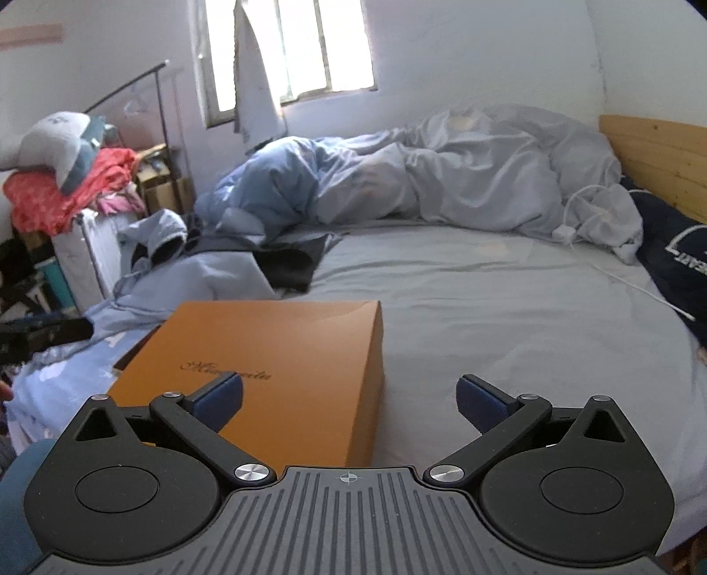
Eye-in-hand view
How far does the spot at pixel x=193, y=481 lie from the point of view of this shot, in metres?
It's 0.050 m away.
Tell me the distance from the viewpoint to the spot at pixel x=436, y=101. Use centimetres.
The camera is 100.6 cm from the spot at pixel x=436, y=101.
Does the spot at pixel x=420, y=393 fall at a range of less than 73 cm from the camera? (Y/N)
Y
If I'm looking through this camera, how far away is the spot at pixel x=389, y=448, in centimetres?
26.8 cm or so.
